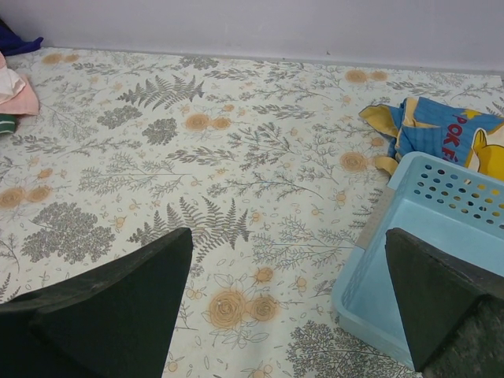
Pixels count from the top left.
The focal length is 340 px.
To line the gripper up with the towel near 503,147, it needs to move 28.5 centimetres right.
Counting only the direction the gripper points, the towel near 503,147 is ahead of the jaw tips by 25.4 centimetres.
